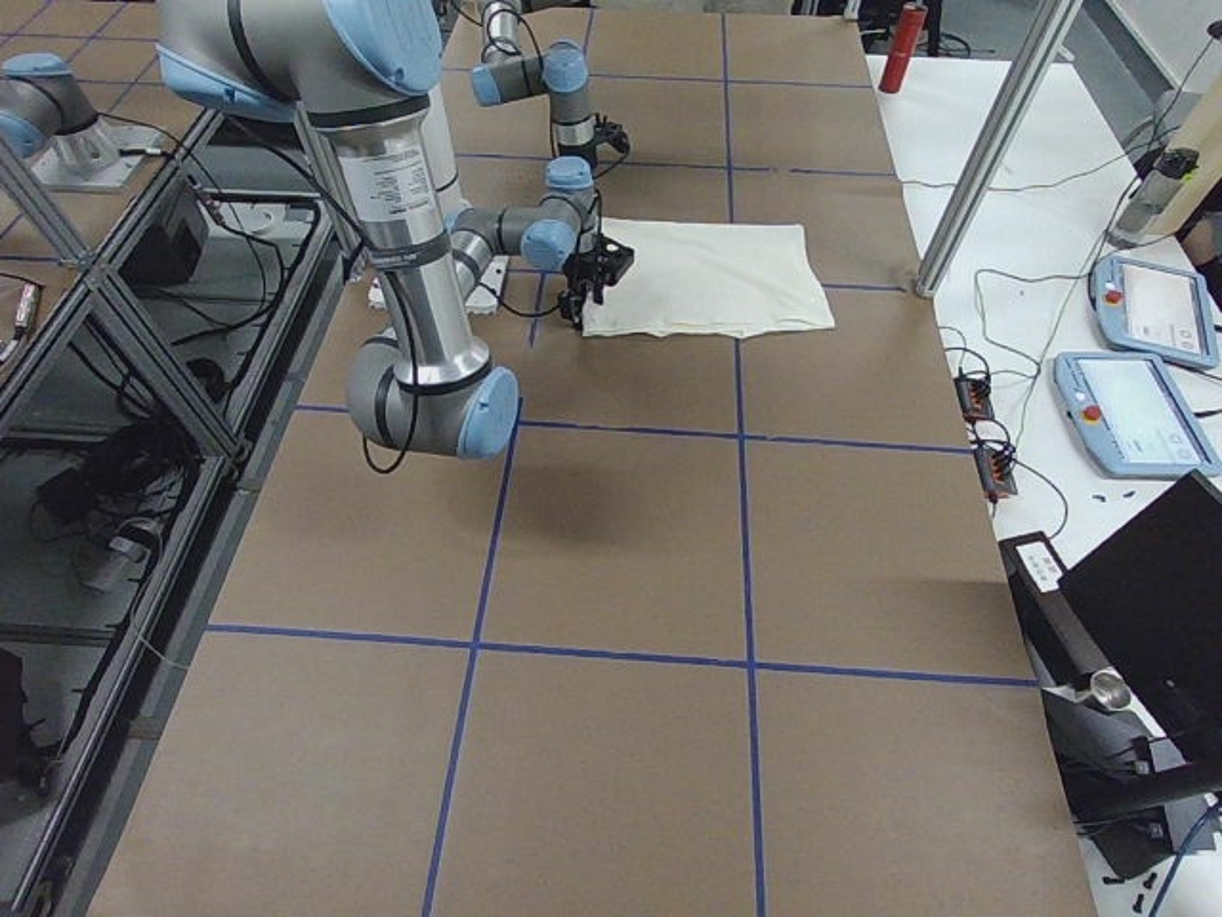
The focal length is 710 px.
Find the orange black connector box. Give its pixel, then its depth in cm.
(972, 392), 138.0 cm
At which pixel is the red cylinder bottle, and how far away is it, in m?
(909, 29), 1.947 m
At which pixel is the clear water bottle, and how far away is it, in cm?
(1148, 197), 161.9 cm
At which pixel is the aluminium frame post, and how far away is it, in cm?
(1049, 33), 101.9 cm
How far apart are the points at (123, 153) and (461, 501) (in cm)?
136.6
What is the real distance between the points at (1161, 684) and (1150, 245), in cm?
127.4
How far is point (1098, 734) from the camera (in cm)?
101.2
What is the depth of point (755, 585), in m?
1.08
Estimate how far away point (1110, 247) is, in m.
1.69
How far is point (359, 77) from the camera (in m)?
0.61
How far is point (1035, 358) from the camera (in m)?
1.49
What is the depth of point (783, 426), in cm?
125.5
